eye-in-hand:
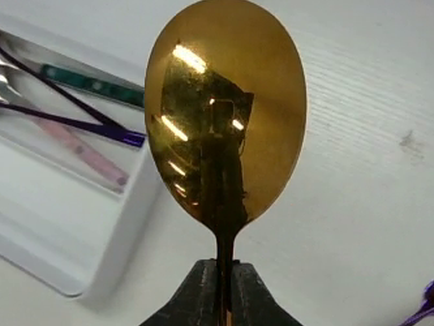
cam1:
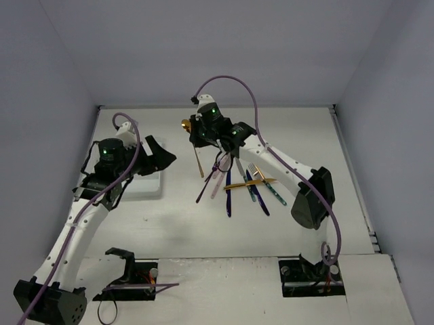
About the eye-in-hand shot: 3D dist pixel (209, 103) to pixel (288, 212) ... 24 cm
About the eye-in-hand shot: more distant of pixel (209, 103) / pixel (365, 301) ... Pixel (365, 301)
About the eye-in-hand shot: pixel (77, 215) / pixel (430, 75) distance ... 28 cm
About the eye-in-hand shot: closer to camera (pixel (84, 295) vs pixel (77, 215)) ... Pixel (84, 295)
